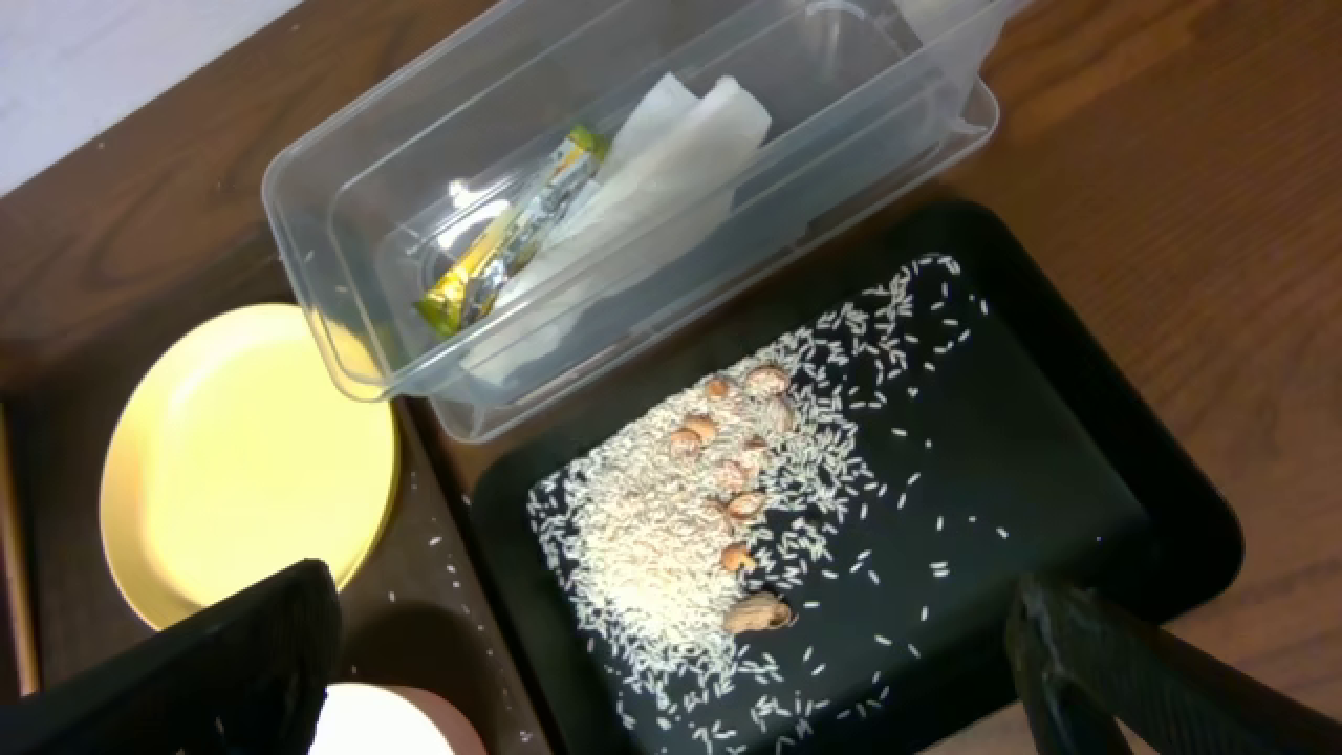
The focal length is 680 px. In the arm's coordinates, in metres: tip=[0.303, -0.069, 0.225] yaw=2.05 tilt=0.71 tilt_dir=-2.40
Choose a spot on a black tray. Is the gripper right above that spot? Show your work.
Black tray: at (1055, 462)
Going straight down, the gripper lands at: (778, 573)
Offset right in the image ≈ 0.123 m
Offset up in the image ≈ 0.048 m
Image right, in the arm's axes = (cos(yaw), sin(yaw)) = (cos(2.05), sin(2.05)) = (-0.461, 0.887)
Image up, in the arm's axes = (-sin(yaw), cos(yaw)) = (-0.887, -0.461)
Move = offset right × image right + offset up × image up = 0.123 × (-0.461, 0.887) + 0.048 × (-0.887, -0.461) = (-0.099, 0.087) m
New position = tip + move = (0.303, -0.069) + (-0.099, 0.087) = (0.204, 0.018) m
Length of the move = √((-0.099)² + 0.087²) = 0.132 m
Lined up (within 0.02 m)? 0.132 ≥ 0.02, so no
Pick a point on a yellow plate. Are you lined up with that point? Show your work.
Yellow plate: at (248, 472)
Going straight down, the gripper lands at: (778, 573)
Offset right in the image ≈ -0.295 m
Offset up in the image ≈ 0.051 m
Image right, in the arm's axes = (cos(yaw), sin(yaw)) = (cos(2.05), sin(2.05)) = (-0.461, 0.887)
Image up, in the arm's axes = (-sin(yaw), cos(yaw)) = (-0.887, -0.461)
Move = offset right × image right + offset up × image up = -0.295 × (-0.461, 0.887) + 0.051 × (-0.887, -0.461) = (0.091, -0.285) m
New position = tip + move = (0.303, -0.069) + (0.091, -0.285) = (0.394, -0.354) m
Length of the move = √(0.091² + (-0.285)²) = 0.299 m
Lined up (within 0.02 m)? 0.299 ≥ 0.02, so no
